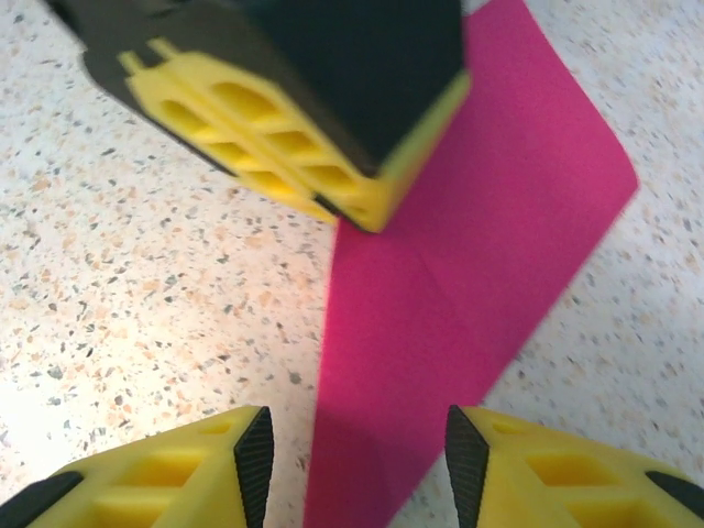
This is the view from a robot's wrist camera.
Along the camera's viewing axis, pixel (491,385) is five inches out.
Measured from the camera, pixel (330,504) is five inches away.
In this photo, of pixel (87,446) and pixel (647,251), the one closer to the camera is pixel (87,446).
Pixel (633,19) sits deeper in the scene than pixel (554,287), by two inches.
